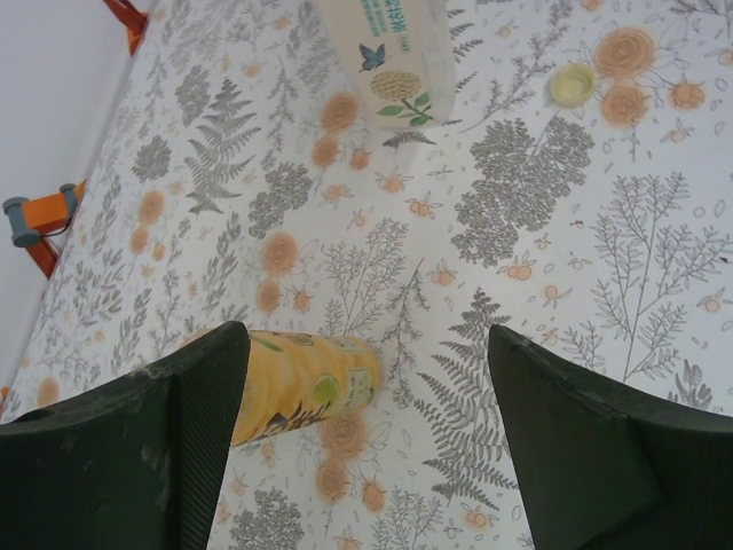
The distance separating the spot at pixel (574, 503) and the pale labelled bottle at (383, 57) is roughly 225 millimetres.
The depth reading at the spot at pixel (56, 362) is 545 millimetres.
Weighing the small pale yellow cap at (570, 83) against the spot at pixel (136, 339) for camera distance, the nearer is the small pale yellow cap at (570, 83).
